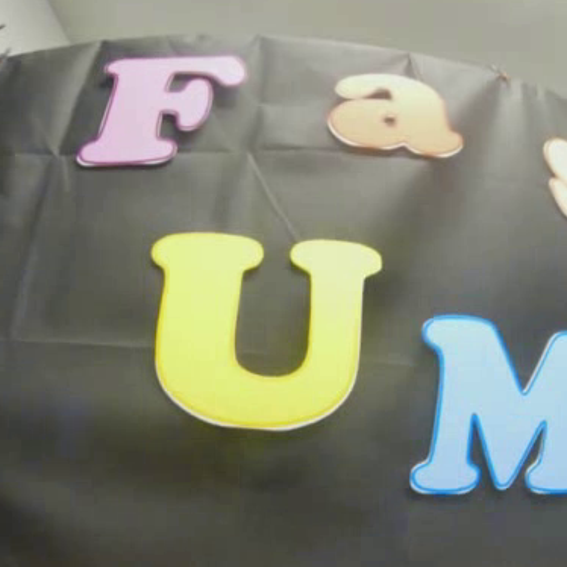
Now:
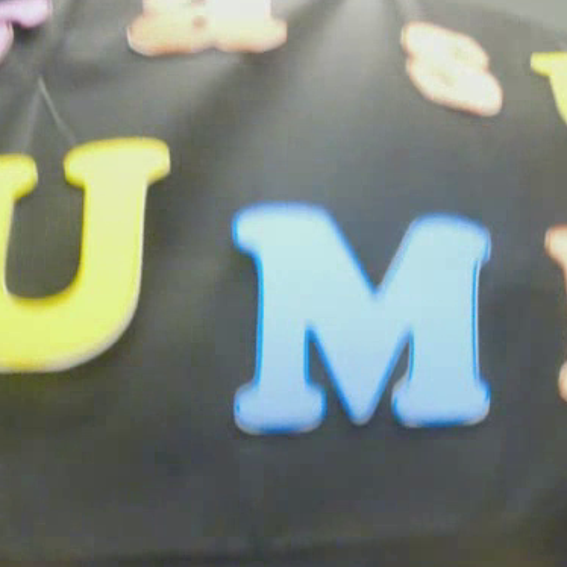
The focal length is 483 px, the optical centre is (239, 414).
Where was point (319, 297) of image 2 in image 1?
[482, 391]
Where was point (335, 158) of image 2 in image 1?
[502, 269]
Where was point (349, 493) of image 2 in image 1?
[486, 547]
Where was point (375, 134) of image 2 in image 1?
[531, 249]
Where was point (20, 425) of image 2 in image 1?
[227, 478]
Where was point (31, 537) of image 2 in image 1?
out of view
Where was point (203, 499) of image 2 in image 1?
[375, 549]
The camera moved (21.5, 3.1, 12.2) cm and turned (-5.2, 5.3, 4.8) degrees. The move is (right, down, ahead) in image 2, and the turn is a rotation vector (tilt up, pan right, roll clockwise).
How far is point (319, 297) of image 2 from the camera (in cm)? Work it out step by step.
Same point in image 1: (482, 391)
Lens distortion: too large to triangulate
Depth by eye: about 60.0 cm
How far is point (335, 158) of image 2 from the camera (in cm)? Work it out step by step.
Same point in image 1: (502, 269)
Lens distortion: too large to triangulate
Depth by eye: about 57.3 cm
